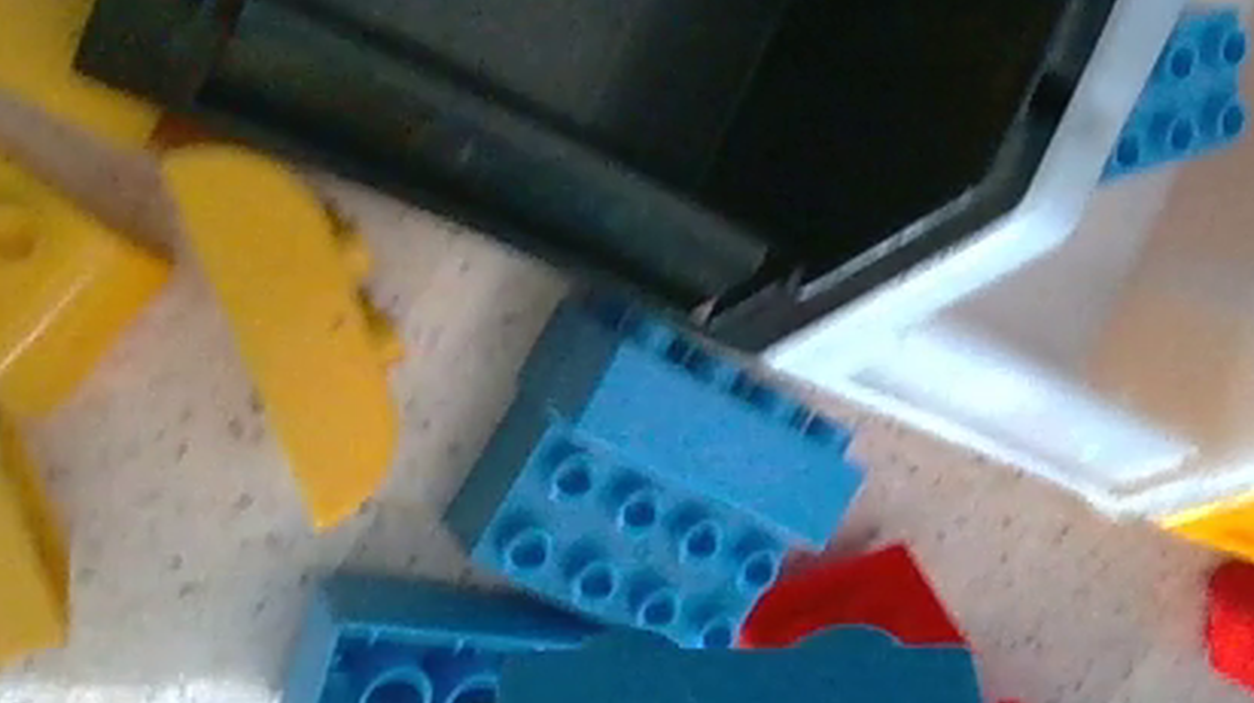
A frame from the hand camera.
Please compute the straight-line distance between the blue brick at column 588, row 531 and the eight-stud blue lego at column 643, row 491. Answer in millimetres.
Approx. 13 mm

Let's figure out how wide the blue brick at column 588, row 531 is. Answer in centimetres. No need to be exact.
Approx. 3 cm

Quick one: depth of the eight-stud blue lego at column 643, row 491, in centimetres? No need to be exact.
Approx. 22 cm

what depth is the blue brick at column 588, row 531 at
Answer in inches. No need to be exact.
Approx. 9 in

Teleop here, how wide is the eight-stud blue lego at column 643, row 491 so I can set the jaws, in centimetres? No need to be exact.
Approx. 6 cm

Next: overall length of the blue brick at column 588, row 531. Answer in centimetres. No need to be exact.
Approx. 6 cm

